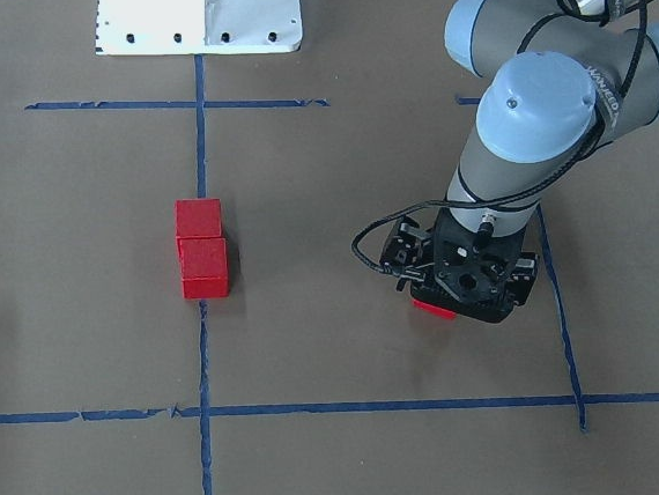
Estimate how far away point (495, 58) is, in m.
0.709
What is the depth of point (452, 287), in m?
0.677
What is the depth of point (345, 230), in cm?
93.0
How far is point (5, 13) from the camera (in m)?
1.045
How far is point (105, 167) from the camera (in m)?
0.956
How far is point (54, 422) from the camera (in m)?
0.822
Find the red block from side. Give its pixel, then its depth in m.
(194, 218), 0.872 m
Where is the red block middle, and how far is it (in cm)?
(205, 264), 84.8 cm
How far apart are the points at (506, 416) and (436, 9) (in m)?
0.569
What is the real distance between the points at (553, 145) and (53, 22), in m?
0.722
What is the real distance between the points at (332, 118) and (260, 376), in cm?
35.7
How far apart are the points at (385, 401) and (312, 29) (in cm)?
51.8
